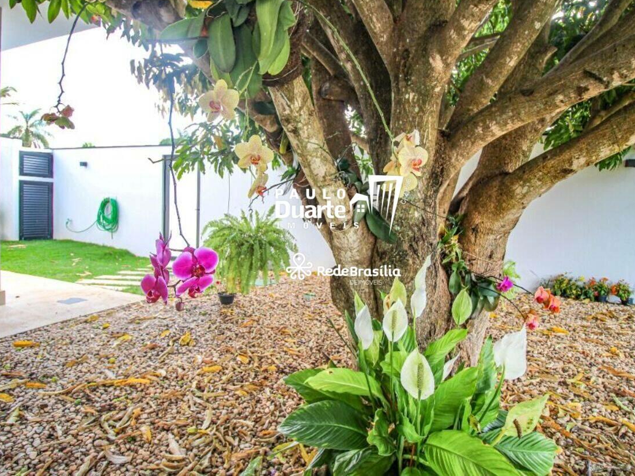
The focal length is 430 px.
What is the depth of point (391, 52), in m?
1.595
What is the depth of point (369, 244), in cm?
159.6
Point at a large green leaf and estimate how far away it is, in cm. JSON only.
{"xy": [464, 456], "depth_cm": 115.2}
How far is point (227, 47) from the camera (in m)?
0.925
